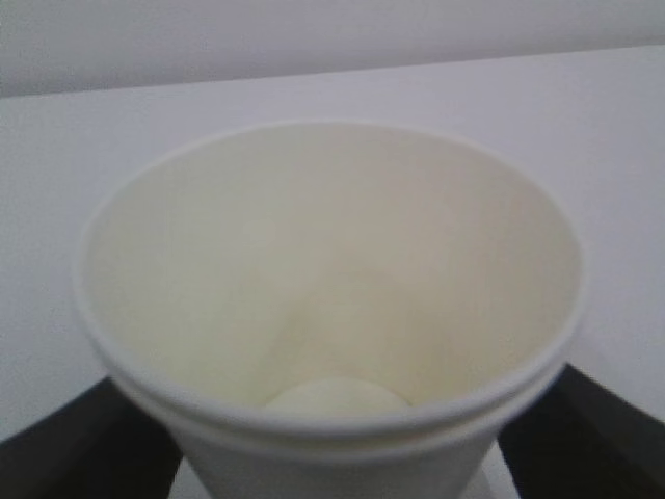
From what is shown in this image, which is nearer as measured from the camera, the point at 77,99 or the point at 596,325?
the point at 596,325

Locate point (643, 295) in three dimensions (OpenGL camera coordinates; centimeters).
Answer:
(10.5, -2.1, -17.4)

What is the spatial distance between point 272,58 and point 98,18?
0.116 meters

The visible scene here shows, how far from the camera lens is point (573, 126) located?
275mm

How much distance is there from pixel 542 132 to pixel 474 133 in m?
0.036

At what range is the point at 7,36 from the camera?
33.5 centimetres

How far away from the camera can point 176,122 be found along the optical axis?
0.946 feet

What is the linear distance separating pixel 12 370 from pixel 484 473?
5.37 inches

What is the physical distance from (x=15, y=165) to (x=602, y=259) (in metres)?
0.265

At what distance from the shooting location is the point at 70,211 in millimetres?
219

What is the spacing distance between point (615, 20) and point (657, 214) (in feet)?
0.855

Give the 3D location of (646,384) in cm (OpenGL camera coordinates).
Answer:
(8.9, -4.3, -14.6)

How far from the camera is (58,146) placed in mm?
267

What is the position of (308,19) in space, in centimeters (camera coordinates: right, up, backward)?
(-1.7, 14.9, -36.0)

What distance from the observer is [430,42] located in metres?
0.386

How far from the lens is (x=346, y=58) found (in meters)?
0.383

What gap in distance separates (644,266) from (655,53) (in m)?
0.250

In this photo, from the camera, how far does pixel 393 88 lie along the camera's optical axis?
0.322m

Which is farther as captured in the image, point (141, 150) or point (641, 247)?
point (141, 150)

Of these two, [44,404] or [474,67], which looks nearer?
[44,404]

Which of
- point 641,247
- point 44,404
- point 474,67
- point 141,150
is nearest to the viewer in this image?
point 44,404

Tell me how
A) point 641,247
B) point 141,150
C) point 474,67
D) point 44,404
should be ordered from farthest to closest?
1. point 474,67
2. point 141,150
3. point 641,247
4. point 44,404

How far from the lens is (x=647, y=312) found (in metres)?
0.168
